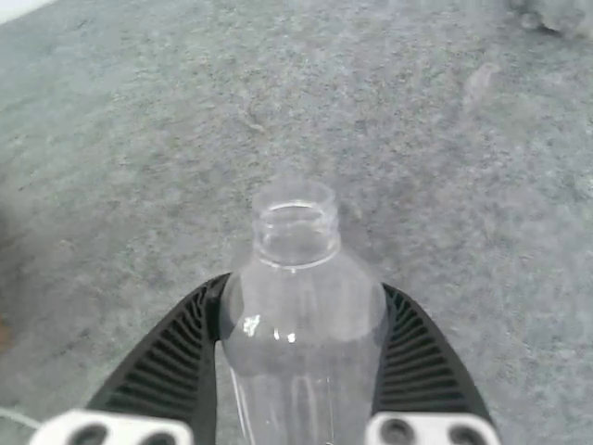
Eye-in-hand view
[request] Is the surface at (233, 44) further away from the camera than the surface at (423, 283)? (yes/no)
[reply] Yes.
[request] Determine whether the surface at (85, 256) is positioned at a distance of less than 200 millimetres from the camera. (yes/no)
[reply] No.
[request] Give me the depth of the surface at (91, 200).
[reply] 296 millimetres.
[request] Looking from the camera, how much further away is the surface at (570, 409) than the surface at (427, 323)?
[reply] 122 millimetres.
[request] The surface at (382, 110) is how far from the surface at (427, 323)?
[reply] 240 millimetres.
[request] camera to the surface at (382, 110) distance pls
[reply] 319 millimetres.
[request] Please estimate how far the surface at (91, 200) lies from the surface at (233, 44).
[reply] 173 millimetres.
